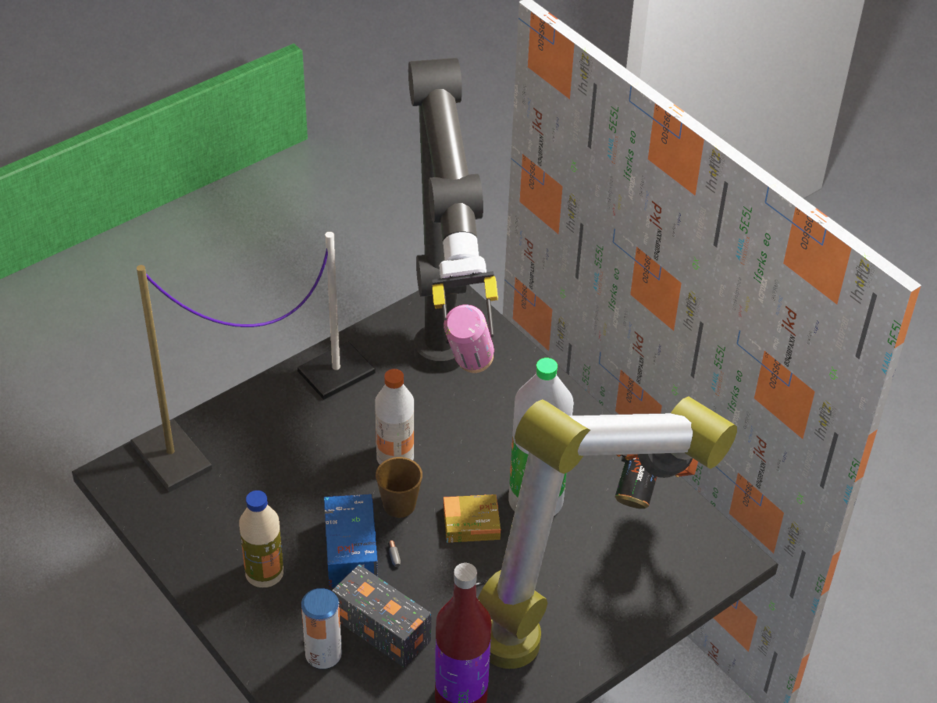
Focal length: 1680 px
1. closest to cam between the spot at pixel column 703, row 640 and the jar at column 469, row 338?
the jar at column 469, row 338
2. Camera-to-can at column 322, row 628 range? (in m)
2.4 m
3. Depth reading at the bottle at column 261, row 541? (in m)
2.5 m
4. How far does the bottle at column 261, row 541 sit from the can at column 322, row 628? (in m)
0.2 m
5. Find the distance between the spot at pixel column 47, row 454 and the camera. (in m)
3.5 m
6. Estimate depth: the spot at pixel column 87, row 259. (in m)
3.9 m
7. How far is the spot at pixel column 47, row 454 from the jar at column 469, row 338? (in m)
1.4 m
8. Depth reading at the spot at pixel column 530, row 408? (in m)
2.2 m
